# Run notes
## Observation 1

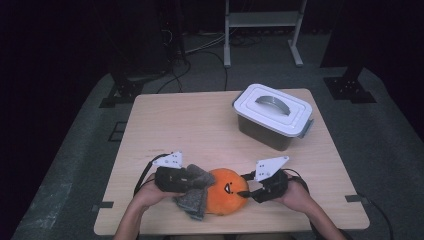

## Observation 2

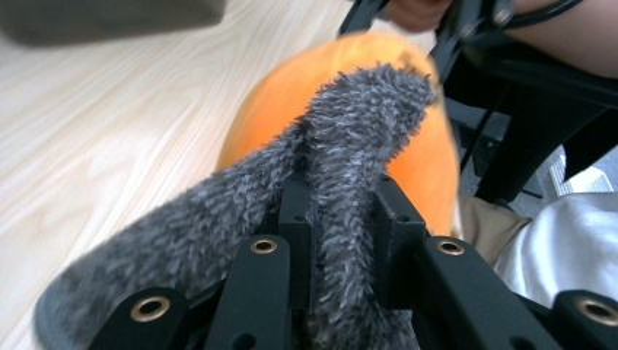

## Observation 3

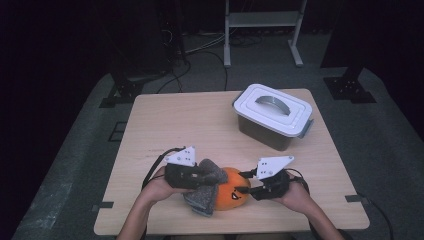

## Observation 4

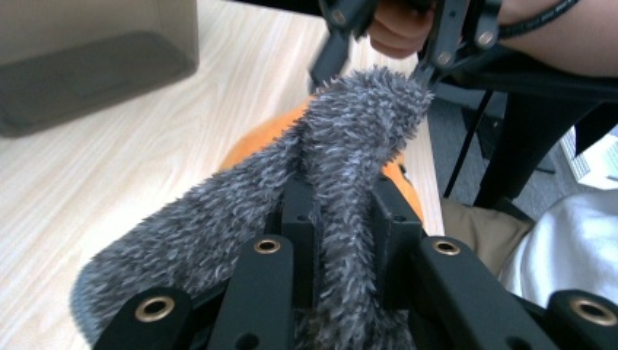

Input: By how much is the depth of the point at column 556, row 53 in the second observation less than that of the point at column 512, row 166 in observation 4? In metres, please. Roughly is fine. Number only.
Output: 0.13
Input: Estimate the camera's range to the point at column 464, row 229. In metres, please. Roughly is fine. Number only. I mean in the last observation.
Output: 0.37
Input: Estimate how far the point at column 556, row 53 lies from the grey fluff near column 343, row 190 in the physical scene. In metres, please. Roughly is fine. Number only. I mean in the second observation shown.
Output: 0.38
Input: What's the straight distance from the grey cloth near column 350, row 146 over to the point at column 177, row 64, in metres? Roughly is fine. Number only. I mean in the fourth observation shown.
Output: 0.30
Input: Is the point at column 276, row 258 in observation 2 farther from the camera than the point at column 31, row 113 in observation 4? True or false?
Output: False
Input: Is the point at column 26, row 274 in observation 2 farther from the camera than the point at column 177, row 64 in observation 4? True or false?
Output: False
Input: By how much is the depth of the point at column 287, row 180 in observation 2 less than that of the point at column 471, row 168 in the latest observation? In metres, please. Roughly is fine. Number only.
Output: 1.15
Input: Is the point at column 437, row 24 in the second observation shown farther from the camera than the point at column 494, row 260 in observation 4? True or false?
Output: False
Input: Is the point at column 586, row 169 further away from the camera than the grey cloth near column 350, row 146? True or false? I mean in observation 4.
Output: True
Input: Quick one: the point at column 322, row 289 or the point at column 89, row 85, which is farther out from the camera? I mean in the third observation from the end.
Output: point at column 89, row 85
